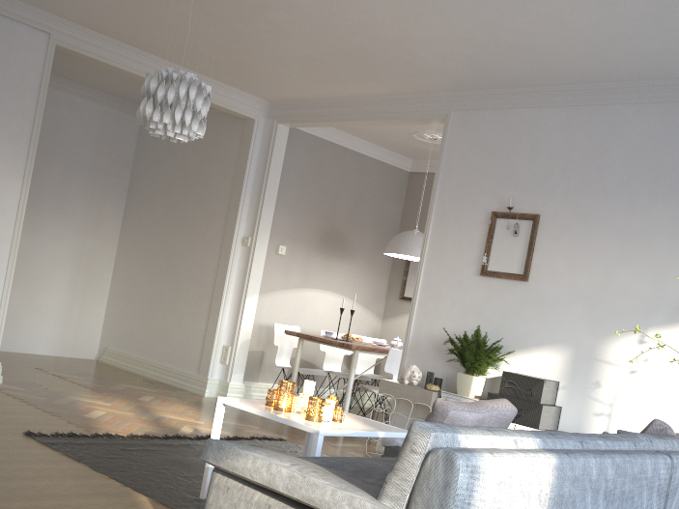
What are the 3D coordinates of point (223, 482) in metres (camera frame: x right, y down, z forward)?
(-0.41, 0.81, 3.01)

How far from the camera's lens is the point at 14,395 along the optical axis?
6.05m

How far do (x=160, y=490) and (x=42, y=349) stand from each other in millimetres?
5218

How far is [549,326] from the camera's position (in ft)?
18.8

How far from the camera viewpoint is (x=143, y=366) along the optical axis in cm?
859

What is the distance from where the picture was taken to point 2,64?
6.35m

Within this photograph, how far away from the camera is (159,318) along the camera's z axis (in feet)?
28.2

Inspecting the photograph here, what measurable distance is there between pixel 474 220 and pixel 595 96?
47.2 inches

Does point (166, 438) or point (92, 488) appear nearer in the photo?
point (92, 488)

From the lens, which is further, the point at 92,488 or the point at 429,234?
the point at 429,234

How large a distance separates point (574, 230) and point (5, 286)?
4.16 metres

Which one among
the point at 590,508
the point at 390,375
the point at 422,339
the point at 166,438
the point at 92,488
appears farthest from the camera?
the point at 390,375

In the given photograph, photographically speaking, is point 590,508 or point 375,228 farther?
point 375,228

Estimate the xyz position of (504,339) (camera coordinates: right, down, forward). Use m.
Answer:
(1.15, 0.59, 5.93)

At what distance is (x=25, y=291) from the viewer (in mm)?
8650

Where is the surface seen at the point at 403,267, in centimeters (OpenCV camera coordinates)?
(70, 14, 947)

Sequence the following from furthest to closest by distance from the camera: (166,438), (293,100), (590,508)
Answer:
(293,100) > (166,438) > (590,508)

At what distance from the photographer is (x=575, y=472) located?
111 inches

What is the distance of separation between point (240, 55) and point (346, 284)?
125 inches

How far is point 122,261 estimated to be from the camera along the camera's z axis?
924 cm

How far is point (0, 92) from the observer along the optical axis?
6348 millimetres

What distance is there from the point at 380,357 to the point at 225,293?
206cm

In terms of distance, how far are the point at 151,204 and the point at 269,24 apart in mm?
3736
